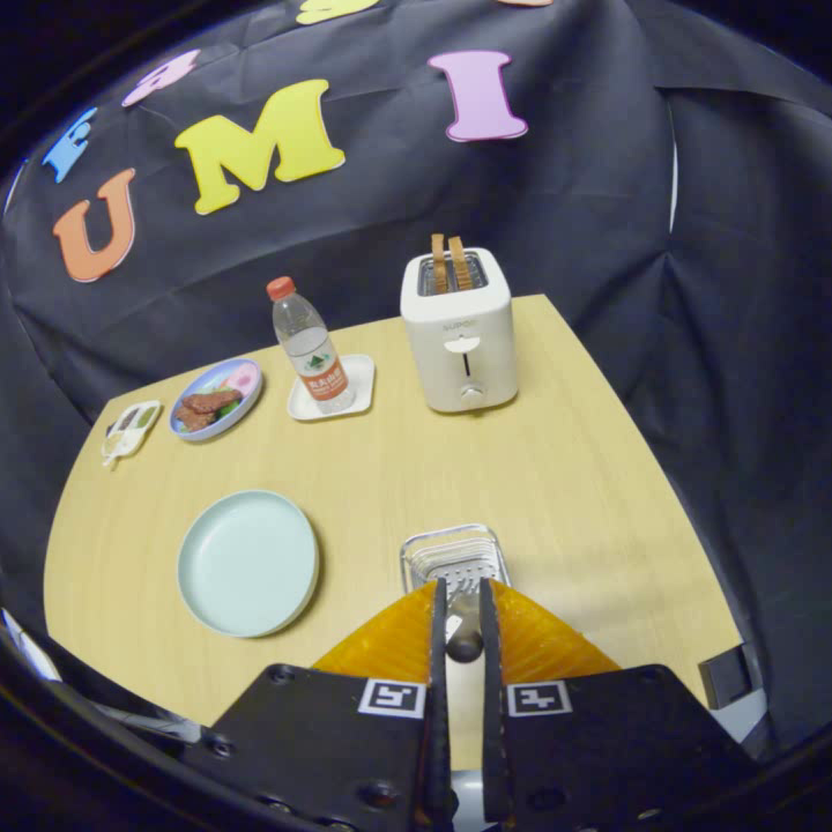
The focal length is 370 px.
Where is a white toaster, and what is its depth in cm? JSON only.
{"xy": [458, 319], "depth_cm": 36.9}
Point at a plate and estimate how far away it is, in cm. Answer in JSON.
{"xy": [247, 552], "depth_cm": 35.2}
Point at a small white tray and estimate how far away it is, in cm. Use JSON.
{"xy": [304, 411], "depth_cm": 51.7}
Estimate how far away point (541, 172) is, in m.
0.583
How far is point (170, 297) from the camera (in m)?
0.606
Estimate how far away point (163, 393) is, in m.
0.634
